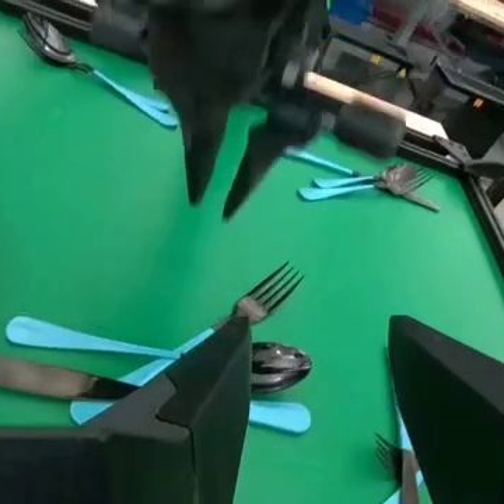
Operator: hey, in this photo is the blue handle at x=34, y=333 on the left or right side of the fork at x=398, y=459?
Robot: left
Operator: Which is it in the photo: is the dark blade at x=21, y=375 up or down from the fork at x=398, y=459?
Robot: up
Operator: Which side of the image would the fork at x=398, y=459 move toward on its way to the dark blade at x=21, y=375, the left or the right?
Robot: left
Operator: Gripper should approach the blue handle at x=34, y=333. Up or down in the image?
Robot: down
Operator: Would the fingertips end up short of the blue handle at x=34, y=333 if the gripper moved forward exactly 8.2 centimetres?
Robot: yep
